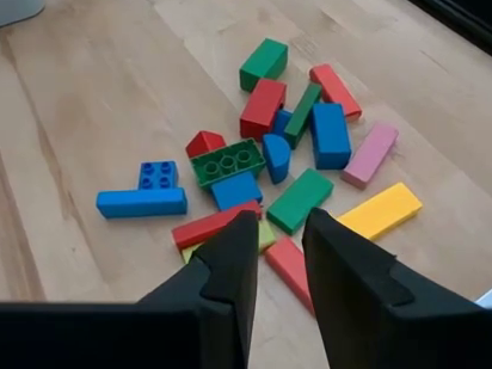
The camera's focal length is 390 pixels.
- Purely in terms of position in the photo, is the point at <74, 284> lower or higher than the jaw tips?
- The point at <74, 284> is lower in the photo.
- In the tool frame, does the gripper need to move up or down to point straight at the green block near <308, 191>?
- For pointing at the green block near <308, 191>, the required vertical shift in the gripper frame is down.
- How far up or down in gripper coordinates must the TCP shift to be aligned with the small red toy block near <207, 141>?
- The gripper's vertical error to the small red toy block near <207, 141>, expressed in its own frame, is 6.4cm down.
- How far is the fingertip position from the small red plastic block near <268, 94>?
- 29.7cm away.
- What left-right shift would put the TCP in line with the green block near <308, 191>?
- 4.3cm right to line up with the green block near <308, 191>.
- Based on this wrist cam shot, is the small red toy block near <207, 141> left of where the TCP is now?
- yes
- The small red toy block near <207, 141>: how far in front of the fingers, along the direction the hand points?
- Still 26.1cm.
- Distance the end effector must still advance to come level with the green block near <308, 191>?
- 21.9cm more.
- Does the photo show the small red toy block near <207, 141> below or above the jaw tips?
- The small red toy block near <207, 141> appears above the jaw tips in the photo.
